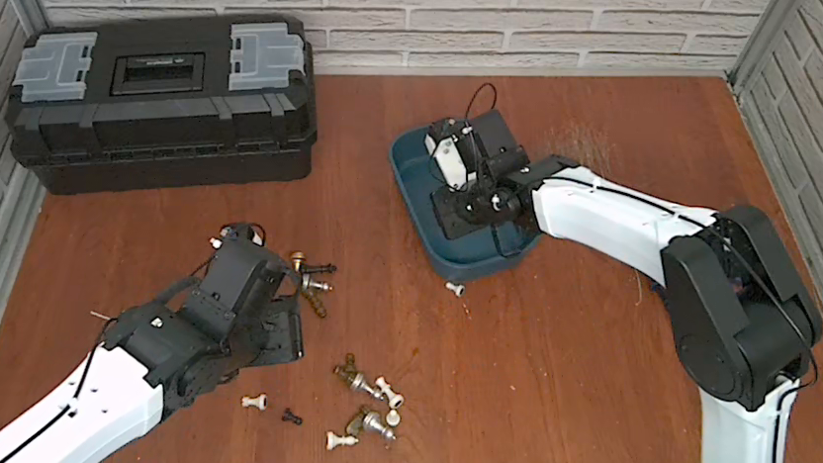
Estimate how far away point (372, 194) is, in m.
1.078
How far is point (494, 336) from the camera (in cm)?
93.2
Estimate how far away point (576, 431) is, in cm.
86.3
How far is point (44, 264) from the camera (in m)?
1.004
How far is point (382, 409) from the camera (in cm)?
86.8
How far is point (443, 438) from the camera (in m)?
0.851
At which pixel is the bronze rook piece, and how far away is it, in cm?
(353, 426), 85.0 cm
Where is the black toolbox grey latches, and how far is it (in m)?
(193, 98), 0.955 m
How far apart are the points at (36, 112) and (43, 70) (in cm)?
7.1
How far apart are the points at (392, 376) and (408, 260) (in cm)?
16.6
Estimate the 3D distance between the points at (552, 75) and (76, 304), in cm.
82.8
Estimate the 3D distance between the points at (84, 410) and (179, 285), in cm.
14.9
